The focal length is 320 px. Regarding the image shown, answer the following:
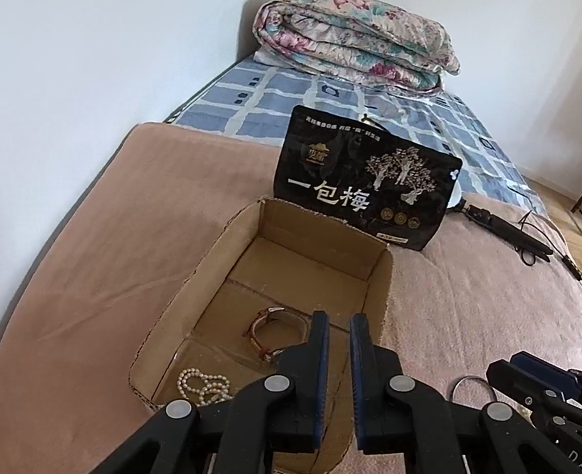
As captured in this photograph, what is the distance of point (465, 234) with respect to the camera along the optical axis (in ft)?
1.630

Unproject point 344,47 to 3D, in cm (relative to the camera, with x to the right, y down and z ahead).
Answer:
(16.5, -66.0, 95.1)

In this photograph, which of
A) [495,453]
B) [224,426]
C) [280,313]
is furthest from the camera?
[280,313]

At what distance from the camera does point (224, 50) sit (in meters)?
0.857

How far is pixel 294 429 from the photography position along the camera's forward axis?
0.062 meters

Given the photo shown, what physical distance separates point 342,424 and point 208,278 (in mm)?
186

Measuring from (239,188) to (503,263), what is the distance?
0.463 m

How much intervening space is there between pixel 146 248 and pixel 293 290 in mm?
188

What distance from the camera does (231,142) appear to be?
21.70 inches

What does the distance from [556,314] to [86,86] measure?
82.3 centimetres

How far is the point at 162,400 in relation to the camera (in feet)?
0.788

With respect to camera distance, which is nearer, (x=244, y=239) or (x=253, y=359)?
(x=253, y=359)

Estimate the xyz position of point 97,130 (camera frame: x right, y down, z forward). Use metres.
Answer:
(-0.308, -0.163, 0.407)

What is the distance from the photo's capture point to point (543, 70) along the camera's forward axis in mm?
1154

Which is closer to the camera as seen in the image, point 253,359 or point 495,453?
point 495,453

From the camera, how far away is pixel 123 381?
0.249 meters

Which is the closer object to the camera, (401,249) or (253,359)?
(253,359)

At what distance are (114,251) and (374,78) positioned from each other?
1025mm

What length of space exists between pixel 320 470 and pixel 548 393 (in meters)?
0.169

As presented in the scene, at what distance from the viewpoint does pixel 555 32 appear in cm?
97.7

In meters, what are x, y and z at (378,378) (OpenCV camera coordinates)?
(0.022, 0.037, 0.075)

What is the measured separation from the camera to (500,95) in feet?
4.425

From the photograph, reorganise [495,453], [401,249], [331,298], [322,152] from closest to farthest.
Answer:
[495,453] < [331,298] < [322,152] < [401,249]
